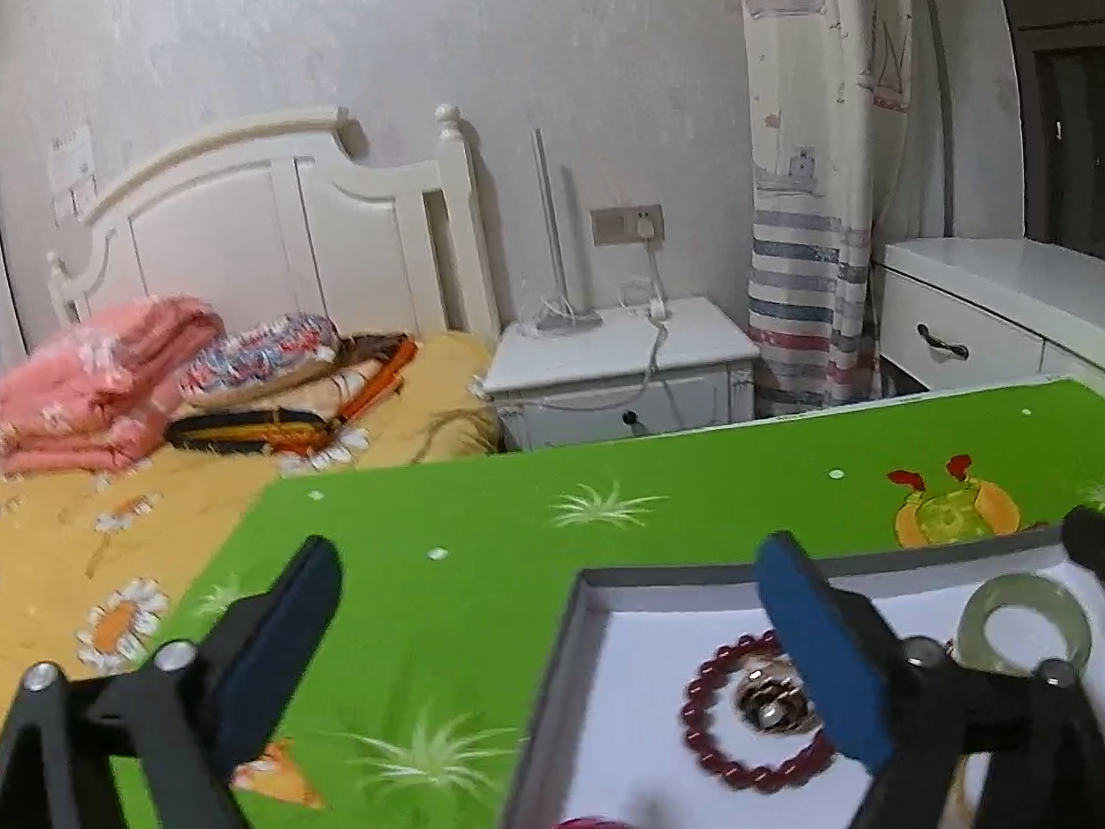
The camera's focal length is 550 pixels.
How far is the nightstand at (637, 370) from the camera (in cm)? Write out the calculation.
Real span ≈ 52.1 cm
Edges: (484, 391), (757, 355)
Span in the image = sqrt((757 - 484)^2 + (391 - 355)^2) = 275 px
Depth = focal length * real span / span in the image = 550 * 52.1 / 275 = 104.2 cm
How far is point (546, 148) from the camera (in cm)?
122.3
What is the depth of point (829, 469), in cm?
35.0
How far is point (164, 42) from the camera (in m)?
1.07
